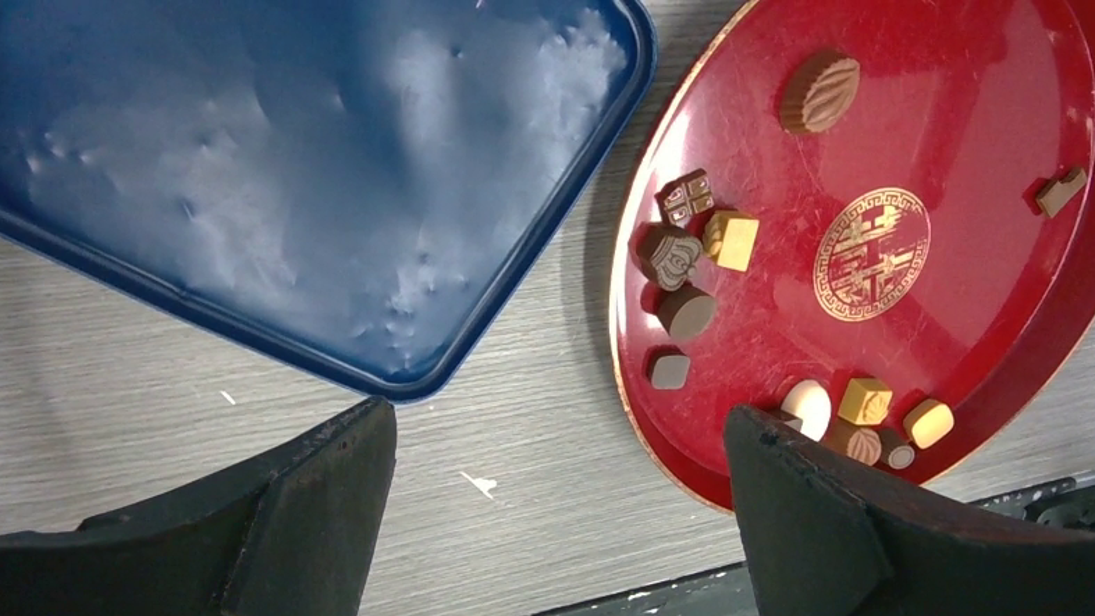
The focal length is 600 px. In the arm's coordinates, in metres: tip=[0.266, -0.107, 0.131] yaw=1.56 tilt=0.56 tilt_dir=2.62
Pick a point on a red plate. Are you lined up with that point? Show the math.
Red plate: pixel (1008, 89)
Where the gripper would land: (479, 277)
Error right in the picture: about 0.261 m
Error up in the picture: about 0.075 m
Picture right, in the arm's axes = (cos(yaw), sin(yaw)) = (cos(1.56), sin(1.56)) = (0.011, 1.000)
Picture up, in the arm's axes = (-sin(yaw), cos(yaw)) = (-1.000, 0.011)
Move = error right * picture right + error up * picture up = 0.261 * (0.011, 1.000) + 0.075 * (-1.000, 0.011) = (-0.072, 0.262) m
New position = tip + move = (0.266, -0.107) + (-0.072, 0.262) = (0.194, 0.155) m
Distance to move = sqrt((-0.072)^2 + 0.262^2) = 0.272 m
Lined up (within 0.02 m)? 0.272 >= 0.02, so no
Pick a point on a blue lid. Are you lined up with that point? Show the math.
Blue lid: pixel (304, 166)
Where the gripper would land: (479, 277)
Error right in the picture: about -0.062 m
Error up in the picture: about 0.047 m
Picture right, in the arm's axes = (cos(yaw), sin(yaw)) = (cos(1.56), sin(1.56)) = (0.011, 1.000)
Picture up, in the arm's axes = (-sin(yaw), cos(yaw)) = (-1.000, 0.011)
Move = error right * picture right + error up * picture up = -0.062 * (0.011, 1.000) + 0.047 * (-1.000, 0.011) = (-0.048, -0.061) m
New position = tip + move = (0.266, -0.107) + (-0.048, -0.061) = (0.218, -0.168) m
Distance to move = sqrt((-0.048)^2 + (-0.061)^2) = 0.078 m
Lined up (within 0.02 m)? 0.078 >= 0.02, so no
